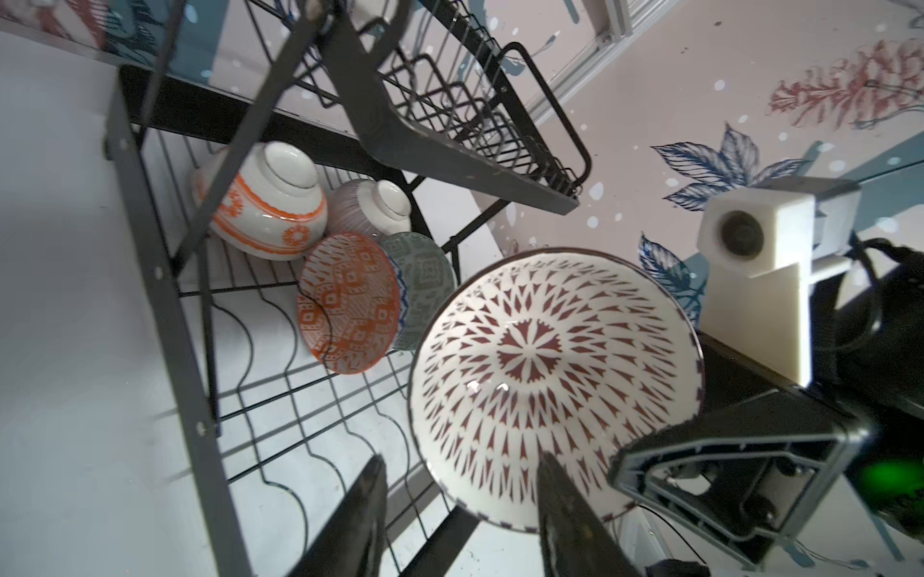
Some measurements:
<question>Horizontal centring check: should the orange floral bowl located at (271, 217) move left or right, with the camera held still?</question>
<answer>right</answer>
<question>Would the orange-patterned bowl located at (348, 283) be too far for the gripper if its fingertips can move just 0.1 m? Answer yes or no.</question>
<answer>yes</answer>
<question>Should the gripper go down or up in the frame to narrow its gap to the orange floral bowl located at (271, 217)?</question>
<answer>up</answer>
